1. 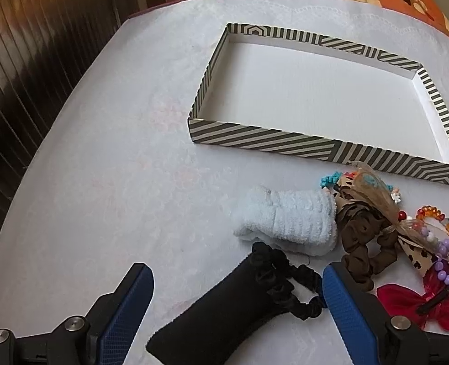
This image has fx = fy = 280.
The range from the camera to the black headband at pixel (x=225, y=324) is 17 centimetres.
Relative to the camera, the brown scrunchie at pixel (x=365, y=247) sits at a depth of 20 centimetres.
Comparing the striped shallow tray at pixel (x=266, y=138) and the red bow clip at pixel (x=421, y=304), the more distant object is the striped shallow tray.
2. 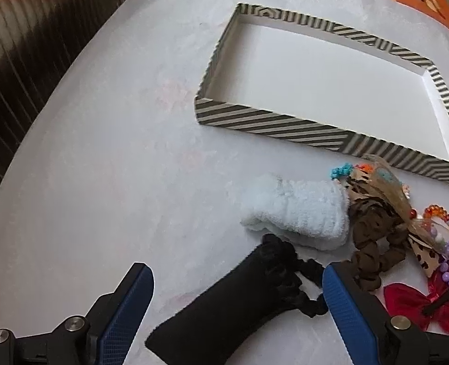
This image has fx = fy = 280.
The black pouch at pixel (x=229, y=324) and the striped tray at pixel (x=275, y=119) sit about 18 centimetres from each other.
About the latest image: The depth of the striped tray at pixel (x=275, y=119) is 25 centimetres.
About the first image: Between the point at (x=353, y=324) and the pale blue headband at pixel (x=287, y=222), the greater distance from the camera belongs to the pale blue headband at pixel (x=287, y=222).
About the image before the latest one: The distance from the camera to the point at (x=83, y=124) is 32 centimetres.
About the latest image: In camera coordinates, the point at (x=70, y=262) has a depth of 20 centimetres.
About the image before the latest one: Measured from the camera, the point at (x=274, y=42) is 40 centimetres away.
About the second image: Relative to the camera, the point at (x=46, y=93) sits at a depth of 42 centimetres.
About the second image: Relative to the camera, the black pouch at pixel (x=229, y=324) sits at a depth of 16 centimetres.
